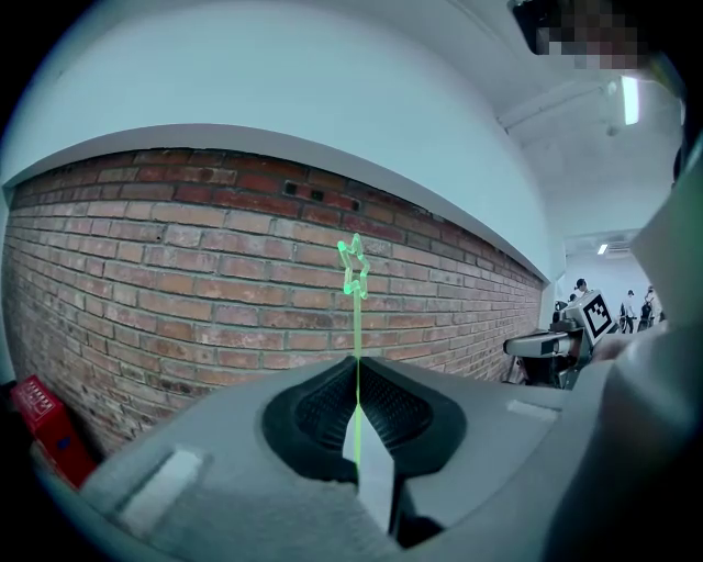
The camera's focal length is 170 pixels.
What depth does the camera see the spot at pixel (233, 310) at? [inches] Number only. 14.2
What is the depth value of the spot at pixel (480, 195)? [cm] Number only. 54.4
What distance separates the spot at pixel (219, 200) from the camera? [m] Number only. 0.341
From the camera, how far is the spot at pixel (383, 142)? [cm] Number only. 36.1
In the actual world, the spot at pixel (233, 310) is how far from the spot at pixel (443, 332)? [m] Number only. 0.764
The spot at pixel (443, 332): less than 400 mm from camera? no
